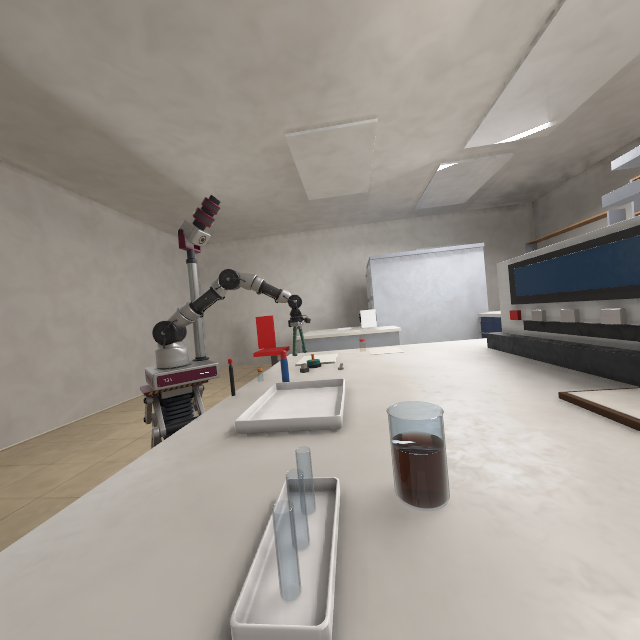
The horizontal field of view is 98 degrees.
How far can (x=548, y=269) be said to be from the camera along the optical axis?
3.802 ft

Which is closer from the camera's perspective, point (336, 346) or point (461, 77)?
point (461, 77)

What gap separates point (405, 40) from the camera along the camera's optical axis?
2.34 metres

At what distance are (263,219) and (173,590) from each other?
6475 millimetres

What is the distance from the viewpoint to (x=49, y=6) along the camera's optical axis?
73.62 inches

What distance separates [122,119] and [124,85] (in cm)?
49.7

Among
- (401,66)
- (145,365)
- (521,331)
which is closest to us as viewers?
(521,331)

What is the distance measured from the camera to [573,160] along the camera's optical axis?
476.8cm

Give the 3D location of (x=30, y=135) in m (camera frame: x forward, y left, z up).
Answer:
(3.016, 3.144, 2.003)

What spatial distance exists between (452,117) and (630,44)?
1478 mm

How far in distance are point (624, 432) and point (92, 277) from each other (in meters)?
5.83

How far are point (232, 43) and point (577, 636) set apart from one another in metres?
3.32

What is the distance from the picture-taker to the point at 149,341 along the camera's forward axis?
18.228 feet

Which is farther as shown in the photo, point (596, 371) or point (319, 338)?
point (319, 338)

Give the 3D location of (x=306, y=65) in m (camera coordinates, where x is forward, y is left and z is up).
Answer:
(2.489, 0.121, 2.280)

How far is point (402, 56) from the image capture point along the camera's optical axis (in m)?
2.49

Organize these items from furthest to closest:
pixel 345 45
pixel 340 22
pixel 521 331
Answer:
pixel 345 45
pixel 340 22
pixel 521 331

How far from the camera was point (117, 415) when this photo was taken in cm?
400.0

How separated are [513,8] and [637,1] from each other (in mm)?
941

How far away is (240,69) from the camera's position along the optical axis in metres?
2.47

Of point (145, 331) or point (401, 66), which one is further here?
point (145, 331)

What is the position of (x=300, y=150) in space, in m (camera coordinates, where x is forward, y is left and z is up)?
(3.647, 0.256, 2.225)

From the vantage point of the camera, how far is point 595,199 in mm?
5021
